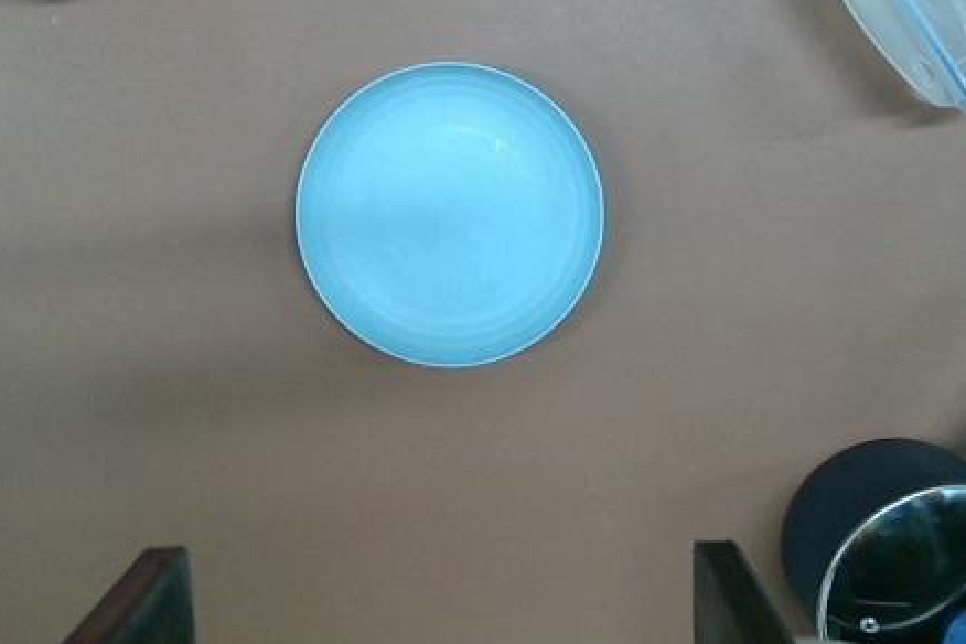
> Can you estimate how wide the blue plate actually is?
I'd estimate 7.9 in.
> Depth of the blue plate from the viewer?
22.4 in from the camera.
